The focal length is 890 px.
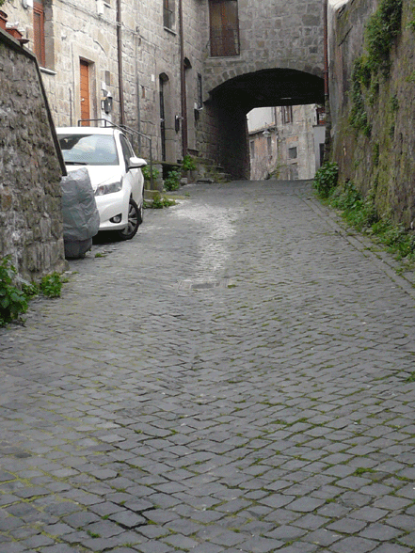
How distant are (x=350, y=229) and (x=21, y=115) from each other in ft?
18.7

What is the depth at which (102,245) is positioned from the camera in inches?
484

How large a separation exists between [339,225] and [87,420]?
864cm

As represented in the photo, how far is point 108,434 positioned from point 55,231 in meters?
4.97

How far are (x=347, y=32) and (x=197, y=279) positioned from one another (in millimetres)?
8507

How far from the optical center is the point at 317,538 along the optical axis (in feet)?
10.8

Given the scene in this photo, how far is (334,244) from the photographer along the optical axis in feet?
35.9

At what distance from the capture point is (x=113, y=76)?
67.9 ft

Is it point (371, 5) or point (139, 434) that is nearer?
point (139, 434)

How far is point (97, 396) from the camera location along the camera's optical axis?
5260 millimetres

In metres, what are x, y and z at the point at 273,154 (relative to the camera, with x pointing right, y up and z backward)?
(4.09, 7.56, -54.81)

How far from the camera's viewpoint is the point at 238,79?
2978 cm

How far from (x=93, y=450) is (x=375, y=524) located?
153cm

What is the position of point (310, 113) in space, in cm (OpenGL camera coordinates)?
(541, 862, -4640)

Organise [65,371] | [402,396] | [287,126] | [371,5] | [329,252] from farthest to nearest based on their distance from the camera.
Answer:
[287,126], [371,5], [329,252], [65,371], [402,396]

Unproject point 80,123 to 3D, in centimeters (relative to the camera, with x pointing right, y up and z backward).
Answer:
(-263, 320, -1871)

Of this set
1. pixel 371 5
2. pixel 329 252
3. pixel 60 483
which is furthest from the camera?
pixel 371 5

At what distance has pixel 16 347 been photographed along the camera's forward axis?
644 cm

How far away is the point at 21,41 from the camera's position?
26.9 ft

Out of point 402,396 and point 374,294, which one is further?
point 374,294

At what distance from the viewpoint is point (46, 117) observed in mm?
8909

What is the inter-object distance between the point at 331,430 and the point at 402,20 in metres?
7.27

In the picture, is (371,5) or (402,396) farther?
(371,5)
